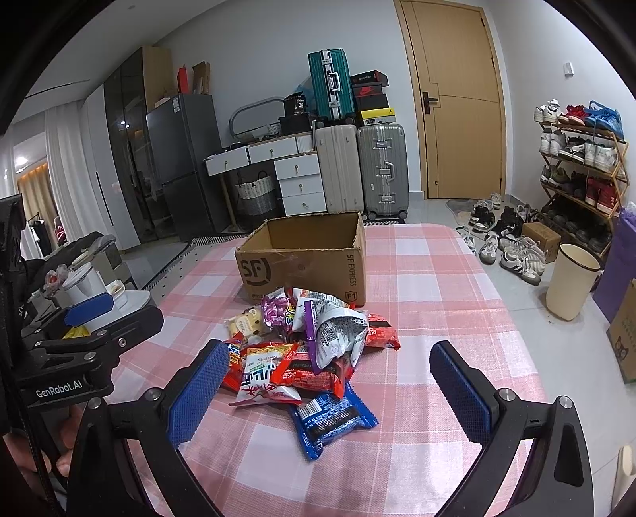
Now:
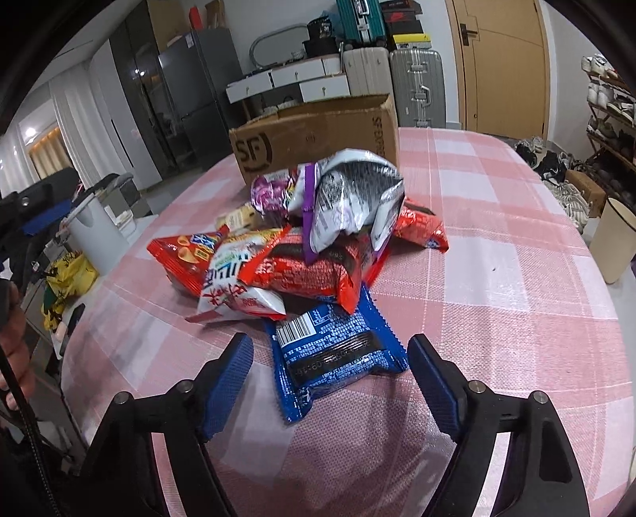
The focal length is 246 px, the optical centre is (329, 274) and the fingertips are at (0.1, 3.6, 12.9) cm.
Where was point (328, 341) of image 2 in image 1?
[329, 414]
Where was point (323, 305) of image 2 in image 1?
[324, 394]
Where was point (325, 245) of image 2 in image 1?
[326, 365]
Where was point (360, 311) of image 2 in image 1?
[346, 396]
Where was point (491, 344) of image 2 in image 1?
[428, 406]
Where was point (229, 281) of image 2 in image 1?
[264, 382]
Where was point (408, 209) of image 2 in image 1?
[372, 328]
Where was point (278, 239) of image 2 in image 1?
[290, 353]
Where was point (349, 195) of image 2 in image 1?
[337, 334]
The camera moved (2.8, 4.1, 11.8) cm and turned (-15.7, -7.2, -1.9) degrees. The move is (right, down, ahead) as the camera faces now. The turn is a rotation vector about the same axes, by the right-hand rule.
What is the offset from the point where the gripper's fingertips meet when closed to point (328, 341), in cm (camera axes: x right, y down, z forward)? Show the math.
In image 1: (329, 414)
Lens distortion: large, but it mostly cancels out here
Corrected for the turn = (329, 414) rotated by (15.7, 7.2, 1.9) degrees = (355, 336)
Parallax in x = 355 - 328 = 27 px
Pixels from centre = 355 - 329 = 26 px
Depth = (focal length * move right - pixels from centre * move ahead) / parallax = (246 * 2.8 - 26 * 11.8) / 27 = (688.8 - 306.8) / 27 = 382 / 27 = 14.1 cm
Right of the camera ≈ -0.1 cm
Down from the camera ≈ 4.0 cm
Offset = (right, down, depth) - fingertips = (-0.1, 4.0, 14.1) - (0.1, 3.6, 12.9) = (-0.2, 0.4, 1.2) cm
Between the fingers? maybe
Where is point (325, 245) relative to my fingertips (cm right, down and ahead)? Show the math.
In image 1: (326, 365)
Lens distortion: too large to triangulate
Depth by eye ≈ 14.0 cm
Right of the camera = (x - centre x) * depth / focal length = (325 - 329) * 14.0 / 246 = -0.2 cm
Down from the camera = (y - centre y) * depth / focal length = (245 - 274) * 14.0 / 246 = -1.7 cm
Offset = (right, down, depth) - fingertips = (-0.2, -1.7, 14.0) - (0.1, 3.6, 12.9) = (-0.3, -5.3, 1.1) cm
Between the fingers? no
